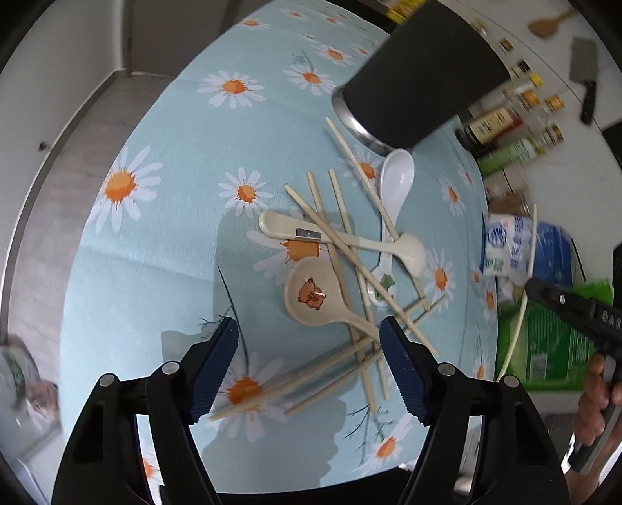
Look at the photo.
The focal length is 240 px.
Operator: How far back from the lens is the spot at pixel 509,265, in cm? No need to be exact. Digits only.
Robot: 27
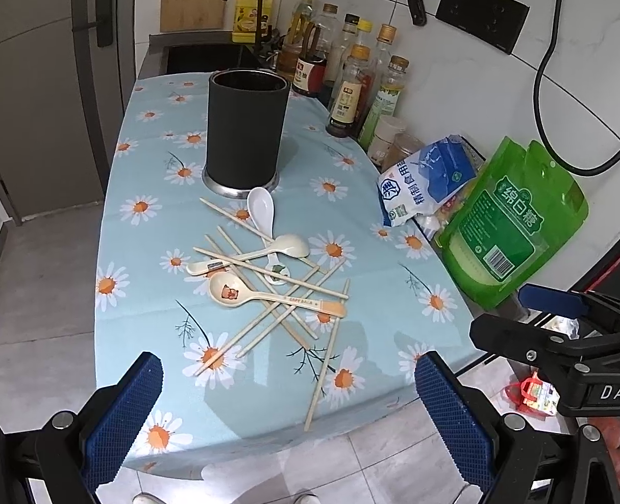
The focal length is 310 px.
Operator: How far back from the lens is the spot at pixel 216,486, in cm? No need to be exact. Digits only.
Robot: 84
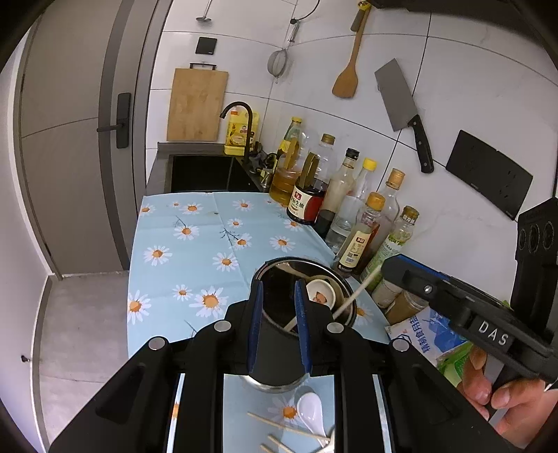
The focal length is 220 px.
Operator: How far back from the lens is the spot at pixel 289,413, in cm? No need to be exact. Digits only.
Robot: 22
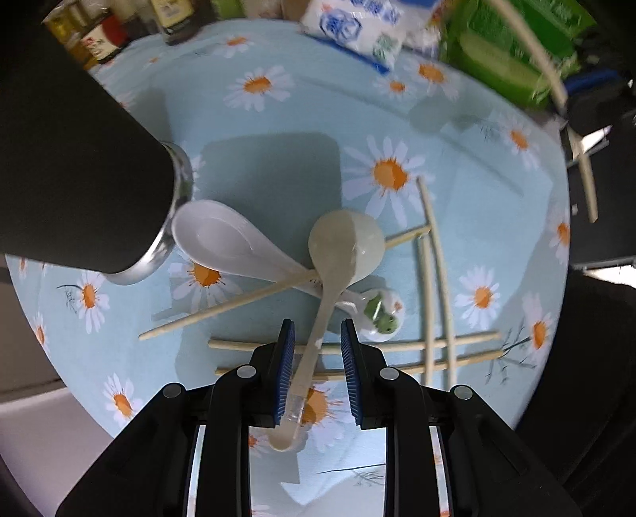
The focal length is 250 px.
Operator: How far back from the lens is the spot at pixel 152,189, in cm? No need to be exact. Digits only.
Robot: 12
